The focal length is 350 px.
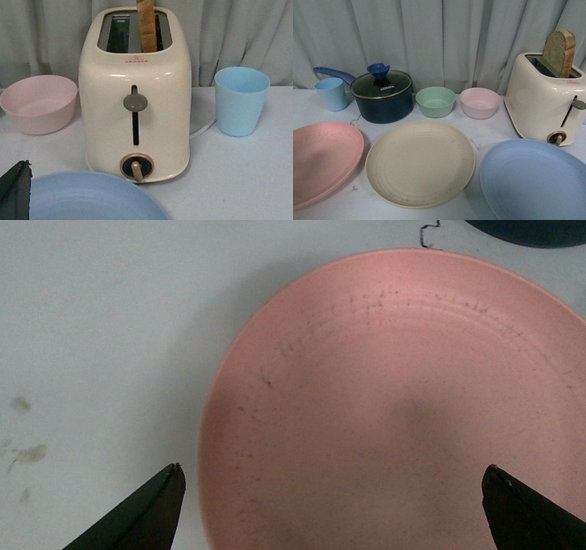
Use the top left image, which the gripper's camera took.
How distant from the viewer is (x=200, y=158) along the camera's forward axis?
1.587 feet

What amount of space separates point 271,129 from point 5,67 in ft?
1.459

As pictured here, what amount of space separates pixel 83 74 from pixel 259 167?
0.858 feet

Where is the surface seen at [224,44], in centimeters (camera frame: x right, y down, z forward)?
(12.5, -10.5, 56.5)

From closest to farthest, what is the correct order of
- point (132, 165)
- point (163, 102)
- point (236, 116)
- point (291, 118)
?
point (163, 102), point (132, 165), point (236, 116), point (291, 118)

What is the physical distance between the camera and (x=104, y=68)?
1.196ft

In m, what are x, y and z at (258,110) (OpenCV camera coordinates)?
(0.154, 0.001, 0.494)

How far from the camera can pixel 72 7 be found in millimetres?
508

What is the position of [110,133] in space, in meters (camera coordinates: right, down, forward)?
(-0.040, 0.026, 0.389)

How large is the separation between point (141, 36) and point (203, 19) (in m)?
0.163

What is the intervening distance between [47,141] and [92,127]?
0.482 feet

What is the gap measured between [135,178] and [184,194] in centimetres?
6.5

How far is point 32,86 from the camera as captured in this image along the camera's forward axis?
57.1 centimetres

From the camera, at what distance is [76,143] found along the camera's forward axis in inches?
20.01

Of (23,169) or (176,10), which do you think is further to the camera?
(176,10)

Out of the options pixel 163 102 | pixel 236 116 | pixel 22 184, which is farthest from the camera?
pixel 236 116

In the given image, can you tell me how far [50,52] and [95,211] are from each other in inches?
10.86

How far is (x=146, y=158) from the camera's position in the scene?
15.82 inches

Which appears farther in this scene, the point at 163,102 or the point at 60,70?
the point at 60,70

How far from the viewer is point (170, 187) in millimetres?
440

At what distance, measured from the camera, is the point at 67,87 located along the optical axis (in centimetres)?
57.0

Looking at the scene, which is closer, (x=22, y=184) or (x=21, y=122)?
(x=22, y=184)

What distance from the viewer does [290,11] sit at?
1.748 feet
